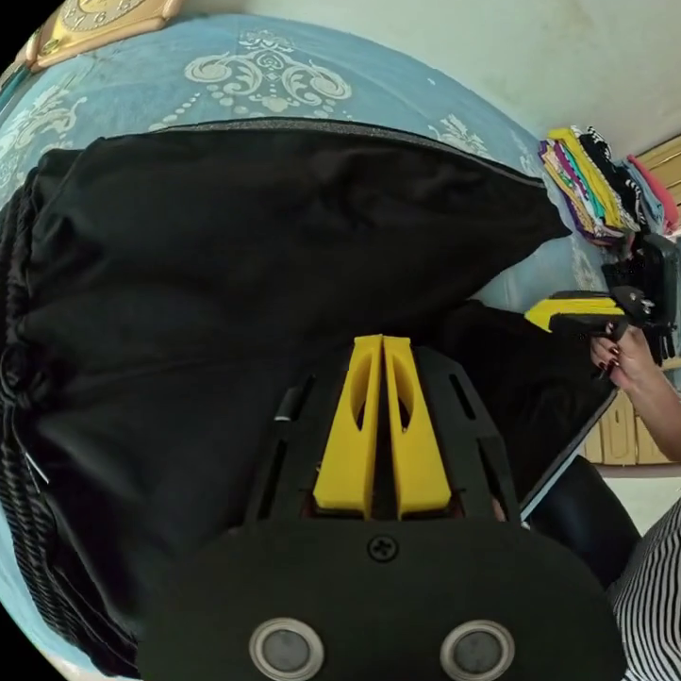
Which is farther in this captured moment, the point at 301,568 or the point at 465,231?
the point at 465,231

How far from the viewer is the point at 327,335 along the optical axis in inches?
8.10

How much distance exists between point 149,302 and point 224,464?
11.9cm

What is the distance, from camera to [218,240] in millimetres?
189

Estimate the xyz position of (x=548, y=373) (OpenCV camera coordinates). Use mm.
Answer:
(309, 48, 314)

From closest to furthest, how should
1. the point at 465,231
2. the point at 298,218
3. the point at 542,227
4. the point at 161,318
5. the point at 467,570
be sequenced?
1. the point at 467,570
2. the point at 161,318
3. the point at 298,218
4. the point at 465,231
5. the point at 542,227

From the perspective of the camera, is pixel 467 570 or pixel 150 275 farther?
pixel 150 275

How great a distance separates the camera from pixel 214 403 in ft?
0.53

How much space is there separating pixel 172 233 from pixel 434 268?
249 mm

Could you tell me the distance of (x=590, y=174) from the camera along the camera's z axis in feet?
1.64

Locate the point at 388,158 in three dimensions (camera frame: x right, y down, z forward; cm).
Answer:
(5.3, -23.3, 29.1)

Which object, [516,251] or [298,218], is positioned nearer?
[298,218]

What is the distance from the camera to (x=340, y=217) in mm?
239

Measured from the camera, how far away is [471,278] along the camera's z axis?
289 millimetres

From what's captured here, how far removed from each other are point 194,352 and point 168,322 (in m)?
0.03

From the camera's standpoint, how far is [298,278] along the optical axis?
0.21m

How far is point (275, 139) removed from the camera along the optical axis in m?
0.23

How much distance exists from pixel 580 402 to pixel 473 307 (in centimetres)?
31.9

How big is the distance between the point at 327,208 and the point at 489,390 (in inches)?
10.17

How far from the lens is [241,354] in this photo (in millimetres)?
176

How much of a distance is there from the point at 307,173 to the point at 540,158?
1005 millimetres

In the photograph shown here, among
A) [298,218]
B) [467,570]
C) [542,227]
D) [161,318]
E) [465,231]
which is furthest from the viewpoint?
[542,227]

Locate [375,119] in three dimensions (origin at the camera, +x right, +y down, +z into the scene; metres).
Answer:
(0.040, -0.338, 0.321)
